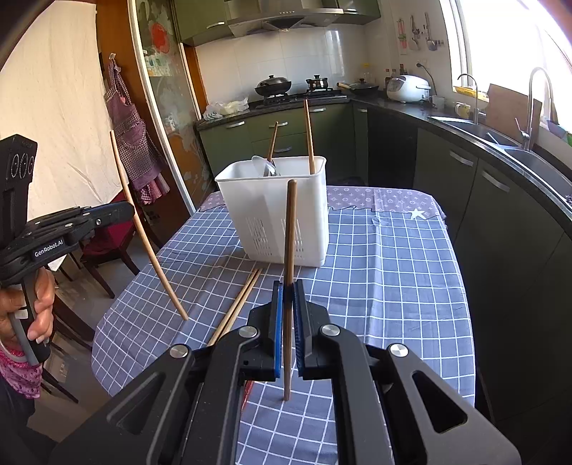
Question: Estimate the real-world distance between the surface at (443, 332) and the spoon @ (263, 166).
Options: 167 mm | 1454 mm | 707 mm | 343 mm
Answer: 343 mm

Question: Estimate the real-world distance between the surface at (364, 132) and the surface at (274, 154).
Options: 766 mm | 1534 mm | 383 mm
Answer: 766 mm

Question: Estimate the real-world distance between the surface at (401, 292) and the surface at (321, 221).
Options: 156 mm | 88 mm | 50 mm
Answer: 156 mm

Question: Estimate the real-world distance between the surface at (204, 69) and the surface at (122, 121).
Options: 2305 mm | 1228 mm
Answer: 1228 mm

Question: What depth does the camera see the spoon @ (263, 166) at?
Options: 488 mm | 311 mm
Answer: 311 mm

Question: I'd like the distance from the camera to the surface at (443, 332).
Options: 211 mm | 299 mm
Answer: 211 mm

